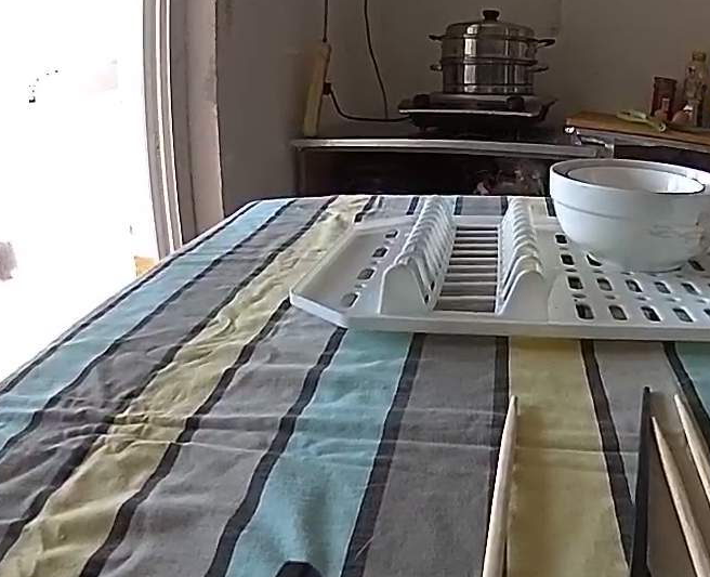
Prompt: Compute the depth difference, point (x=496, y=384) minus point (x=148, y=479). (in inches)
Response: 2.4 inches

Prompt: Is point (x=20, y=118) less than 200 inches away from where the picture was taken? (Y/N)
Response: Y

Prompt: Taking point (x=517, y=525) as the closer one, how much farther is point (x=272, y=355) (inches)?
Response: 6.5 inches

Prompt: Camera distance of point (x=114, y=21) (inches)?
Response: 53.0 inches

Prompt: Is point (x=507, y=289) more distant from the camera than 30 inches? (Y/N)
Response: N

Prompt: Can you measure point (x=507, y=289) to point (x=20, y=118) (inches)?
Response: 106.1 inches

